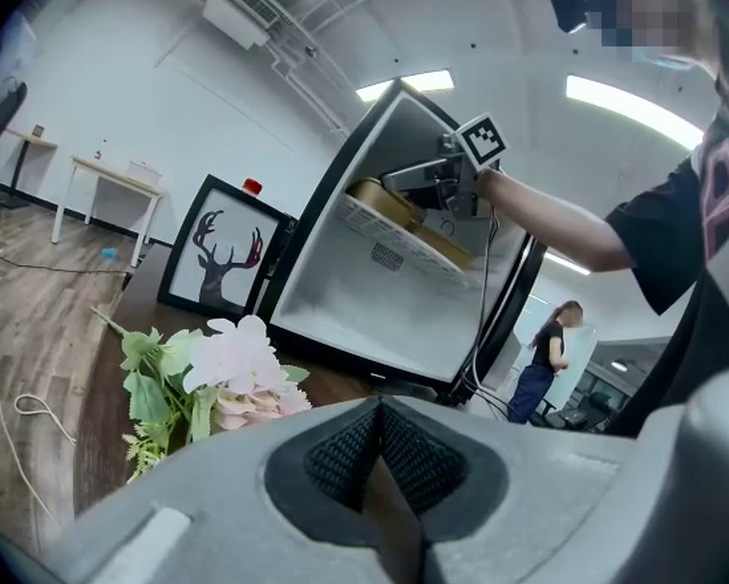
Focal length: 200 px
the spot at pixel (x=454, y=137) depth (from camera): 240 mm
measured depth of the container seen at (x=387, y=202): 318 mm
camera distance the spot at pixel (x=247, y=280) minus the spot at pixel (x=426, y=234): -75 mm
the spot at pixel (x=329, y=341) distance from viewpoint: 303 mm
